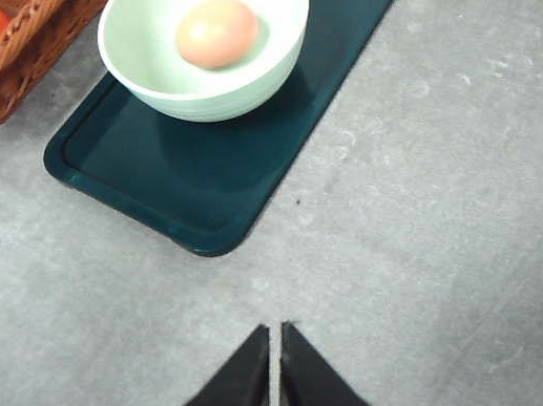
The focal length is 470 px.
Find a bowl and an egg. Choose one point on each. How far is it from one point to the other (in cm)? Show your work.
Bowl: pixel (144, 11), depth: about 33.0 cm
Egg: pixel (216, 31), depth: about 32.4 cm
Difference in the image plane: about 5.3 cm
Depth difference = 33.0 - 32.4 = 0.6 cm
Distance = sqrt(difference in the image plane^2 + depth difference^2) = sqrt(5.3^2 + 0.6^2) = 5.3 cm
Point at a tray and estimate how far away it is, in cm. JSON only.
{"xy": [195, 182], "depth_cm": 31.7}
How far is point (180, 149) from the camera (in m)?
0.33
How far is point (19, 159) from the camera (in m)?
0.35
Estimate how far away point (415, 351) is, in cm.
26.1
